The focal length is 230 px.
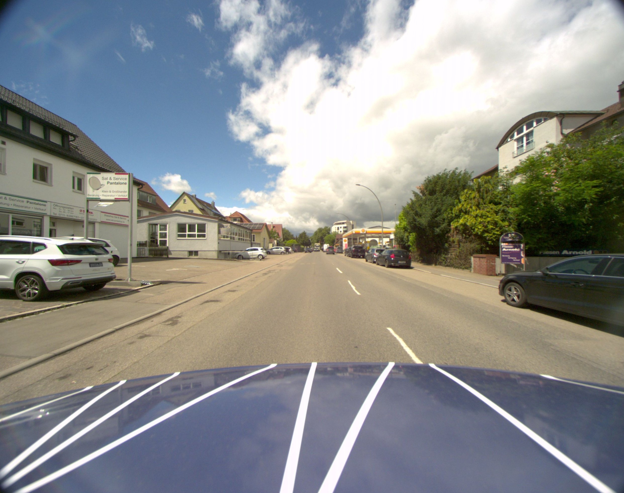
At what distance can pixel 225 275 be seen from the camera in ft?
43.0

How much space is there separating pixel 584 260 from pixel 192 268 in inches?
874

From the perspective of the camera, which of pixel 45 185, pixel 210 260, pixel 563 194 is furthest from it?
pixel 210 260

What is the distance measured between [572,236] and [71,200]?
28737mm

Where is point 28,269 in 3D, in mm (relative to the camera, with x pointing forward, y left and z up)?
(5710, 6972, -557)

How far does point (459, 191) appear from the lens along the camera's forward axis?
1572 cm

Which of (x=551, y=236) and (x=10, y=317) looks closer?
(x=10, y=317)

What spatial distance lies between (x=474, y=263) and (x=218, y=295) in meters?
13.4

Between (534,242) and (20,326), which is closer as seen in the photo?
(20,326)

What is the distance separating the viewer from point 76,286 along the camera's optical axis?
19.9 feet

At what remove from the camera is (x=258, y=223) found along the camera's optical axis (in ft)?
157

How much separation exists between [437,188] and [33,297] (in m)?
20.1

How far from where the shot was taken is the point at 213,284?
10.1m

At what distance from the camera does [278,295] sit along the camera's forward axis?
799 centimetres

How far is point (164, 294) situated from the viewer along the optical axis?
793 cm

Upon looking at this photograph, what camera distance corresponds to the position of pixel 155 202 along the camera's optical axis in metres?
34.4

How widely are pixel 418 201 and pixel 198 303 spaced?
18.6 meters

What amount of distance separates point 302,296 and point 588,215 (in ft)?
48.4

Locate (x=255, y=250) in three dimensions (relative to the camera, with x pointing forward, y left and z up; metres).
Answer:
(29.88, 7.34, -0.55)

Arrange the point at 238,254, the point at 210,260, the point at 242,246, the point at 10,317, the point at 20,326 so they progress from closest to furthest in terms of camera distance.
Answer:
the point at 20,326 → the point at 10,317 → the point at 210,260 → the point at 238,254 → the point at 242,246

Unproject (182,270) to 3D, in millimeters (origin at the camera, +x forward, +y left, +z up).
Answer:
(14140, 7934, -1461)

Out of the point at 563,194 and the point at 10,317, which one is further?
the point at 563,194

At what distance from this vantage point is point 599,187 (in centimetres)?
1039
